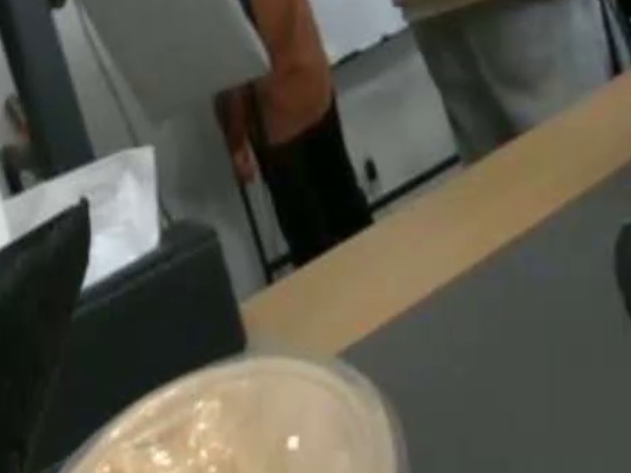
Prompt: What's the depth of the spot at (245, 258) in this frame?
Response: The range from the camera to the spot at (245, 258) is 298.7 centimetres.

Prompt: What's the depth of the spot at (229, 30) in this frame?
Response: The range from the camera to the spot at (229, 30) is 180.2 centimetres.

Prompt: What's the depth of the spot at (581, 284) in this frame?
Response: The range from the camera to the spot at (581, 284) is 50.6 centimetres.

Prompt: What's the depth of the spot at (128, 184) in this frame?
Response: The range from the camera to the spot at (128, 184) is 60.2 centimetres.

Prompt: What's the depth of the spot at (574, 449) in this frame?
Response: The range from the camera to the spot at (574, 449) is 35.6 centimetres.

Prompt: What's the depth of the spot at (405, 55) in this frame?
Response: The range from the camera to the spot at (405, 55) is 308.1 centimetres.

